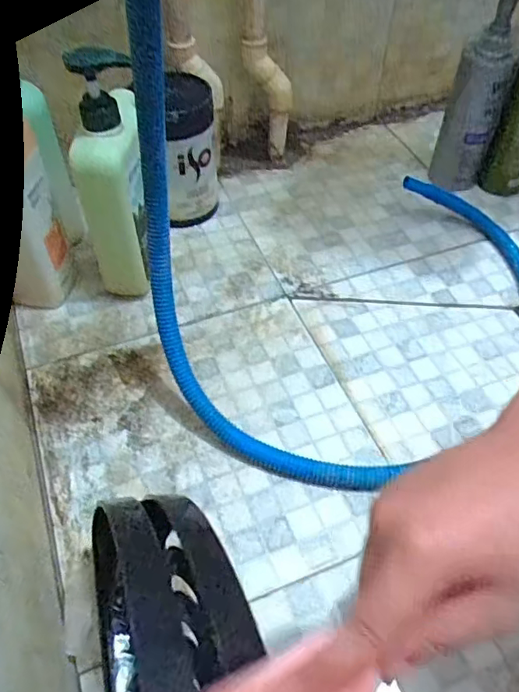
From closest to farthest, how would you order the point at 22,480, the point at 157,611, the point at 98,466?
1. the point at 157,611
2. the point at 22,480
3. the point at 98,466

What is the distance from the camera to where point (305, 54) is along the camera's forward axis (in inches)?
29.28

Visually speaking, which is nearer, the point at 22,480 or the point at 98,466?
the point at 22,480

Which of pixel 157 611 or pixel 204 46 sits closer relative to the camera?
pixel 157 611

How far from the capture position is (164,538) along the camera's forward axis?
15.20 inches

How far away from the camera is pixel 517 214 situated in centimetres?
75.3

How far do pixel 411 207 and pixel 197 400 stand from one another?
1.410 feet

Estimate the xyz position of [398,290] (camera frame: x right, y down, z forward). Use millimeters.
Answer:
(168, -67, 667)

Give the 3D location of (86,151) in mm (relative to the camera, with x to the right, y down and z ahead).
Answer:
(-162, -181, 513)

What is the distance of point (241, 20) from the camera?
25.18 inches

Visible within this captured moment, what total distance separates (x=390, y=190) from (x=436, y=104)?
20.9 cm

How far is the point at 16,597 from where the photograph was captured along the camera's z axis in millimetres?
328

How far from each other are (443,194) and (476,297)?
13.8cm

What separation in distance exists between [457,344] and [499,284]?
0.121 metres

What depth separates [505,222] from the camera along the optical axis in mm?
736

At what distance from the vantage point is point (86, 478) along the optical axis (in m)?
0.503

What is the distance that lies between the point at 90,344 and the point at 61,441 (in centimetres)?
11.8

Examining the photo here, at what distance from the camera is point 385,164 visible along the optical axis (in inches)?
31.65

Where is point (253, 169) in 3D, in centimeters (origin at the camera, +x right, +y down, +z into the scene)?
(-0.9, -26.1, 81.4)

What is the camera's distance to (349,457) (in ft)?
1.715

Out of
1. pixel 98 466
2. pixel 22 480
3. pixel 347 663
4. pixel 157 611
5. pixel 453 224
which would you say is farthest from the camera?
pixel 453 224

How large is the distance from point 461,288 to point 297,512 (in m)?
0.358

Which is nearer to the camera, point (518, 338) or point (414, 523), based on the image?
point (414, 523)
